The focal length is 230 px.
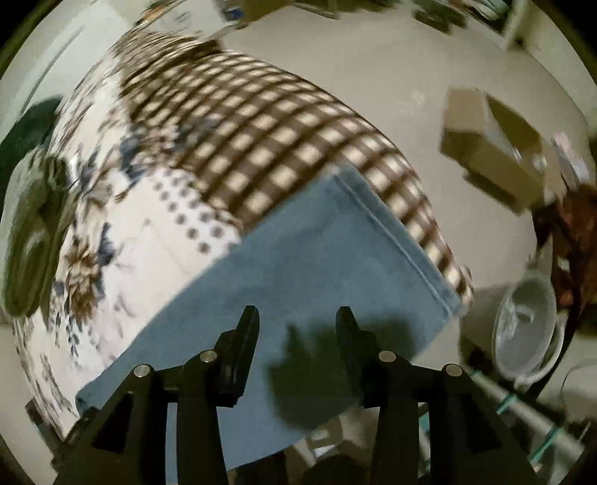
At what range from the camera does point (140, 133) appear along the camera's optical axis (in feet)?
0.950

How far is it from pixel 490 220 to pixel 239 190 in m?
0.965

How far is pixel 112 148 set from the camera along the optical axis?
1.023 ft

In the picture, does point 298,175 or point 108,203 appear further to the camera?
point 108,203

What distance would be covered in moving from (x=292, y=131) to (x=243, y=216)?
111 mm

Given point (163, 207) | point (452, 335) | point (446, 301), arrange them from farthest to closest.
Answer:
point (452, 335)
point (163, 207)
point (446, 301)

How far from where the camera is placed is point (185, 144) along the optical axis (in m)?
0.258

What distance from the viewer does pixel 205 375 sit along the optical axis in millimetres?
66

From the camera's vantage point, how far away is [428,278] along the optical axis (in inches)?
7.52

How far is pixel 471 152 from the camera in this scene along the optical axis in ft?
2.059

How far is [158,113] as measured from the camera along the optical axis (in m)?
0.282

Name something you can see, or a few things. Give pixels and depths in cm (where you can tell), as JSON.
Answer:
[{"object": "flat pant leg", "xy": [316, 260], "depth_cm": 20.9}, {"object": "cardboard box", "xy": [493, 149]}, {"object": "white bucket", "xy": [526, 332]}, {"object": "floral sheet", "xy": [112, 243], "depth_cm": 28.0}, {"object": "brown checked cover", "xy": [280, 130], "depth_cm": 23.6}]

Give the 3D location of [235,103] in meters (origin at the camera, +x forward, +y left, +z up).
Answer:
(0.252, 0.081, 0.200)

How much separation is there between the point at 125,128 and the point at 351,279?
475mm

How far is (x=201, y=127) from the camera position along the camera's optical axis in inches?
10.09

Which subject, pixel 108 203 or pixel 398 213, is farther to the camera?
pixel 108 203

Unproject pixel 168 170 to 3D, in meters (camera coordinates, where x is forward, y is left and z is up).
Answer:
(0.263, 0.173, 0.112)

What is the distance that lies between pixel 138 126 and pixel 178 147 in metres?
0.151
